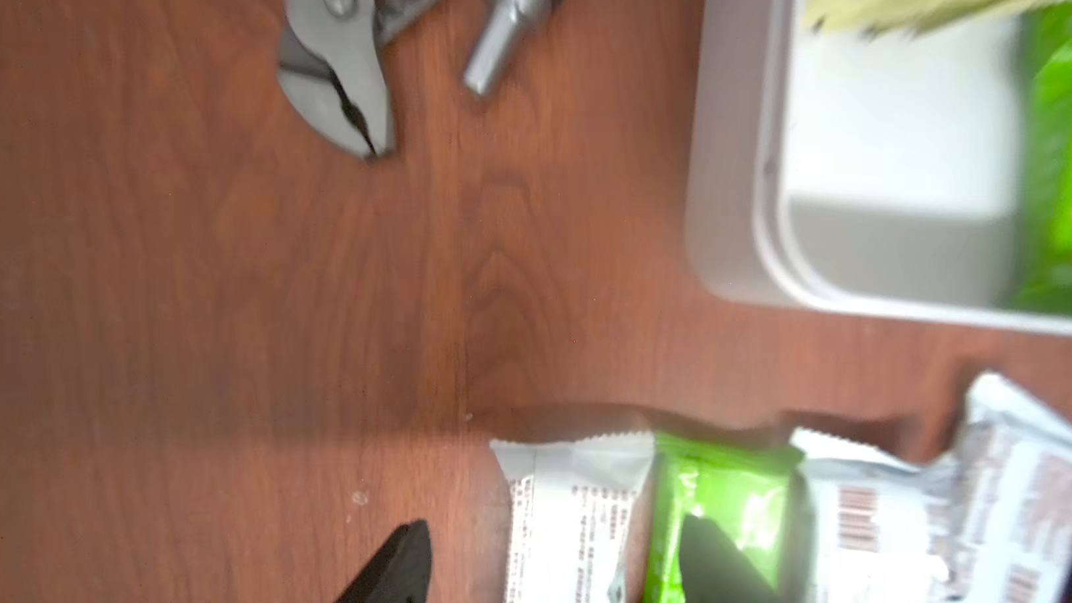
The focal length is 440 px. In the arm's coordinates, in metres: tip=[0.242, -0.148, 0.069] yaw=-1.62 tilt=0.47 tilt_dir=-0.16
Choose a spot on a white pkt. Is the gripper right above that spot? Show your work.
White pkt: at (575, 483)
Going straight down, the gripper lands at: (552, 444)
Offset right in the picture ≈ 0.006 m
Offset up in the picture ≈ -0.010 m
Picture right, in the arm's axes = (cos(yaw), sin(yaw)) = (cos(-1.62), sin(-1.62)) = (-0.049, -0.999)
Picture up, in the arm's axes = (-sin(yaw), cos(yaw)) = (0.999, -0.049)
Move = offset right × picture right + offset up × picture up = 0.006 × (-0.049, -0.999) + (-0.010) × (0.999, -0.049) = (-0.010, -0.006) m
Goal = tip + move = (0.242, -0.148) + (-0.010, -0.006) = (0.232, -0.154) m
Distance to move = √((-0.010)² + (-0.006)²) = 0.012 m
Lined up (within 0.02 m)? 0.012 < 0.02, so yes
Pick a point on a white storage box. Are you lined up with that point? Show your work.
White storage box: at (859, 144)
Going straight down, the gripper lands at: (552, 444)
Offset right in the picture ≈ 0.109 m
Offset up in the picture ≈ 0.095 m
Picture right, in the arm's axes = (cos(yaw), sin(yaw)) = (cos(-1.62), sin(-1.62)) = (-0.049, -0.999)
Picture up, in the arm's axes = (-sin(yaw), cos(yaw)) = (0.999, -0.049)
Move = offset right × picture right + offset up × picture up = 0.109 × (-0.049, -0.999) + 0.095 × (0.999, -0.049) = (0.090, -0.114) m
Goal = tip + move = (0.242, -0.148) + (0.090, -0.114) = (0.332, -0.262) m
Distance to move = √(0.090² + (-0.114)²) = 0.145 m
Lined up (within 0.02 m)? 0.145 ≥ 0.02, so no
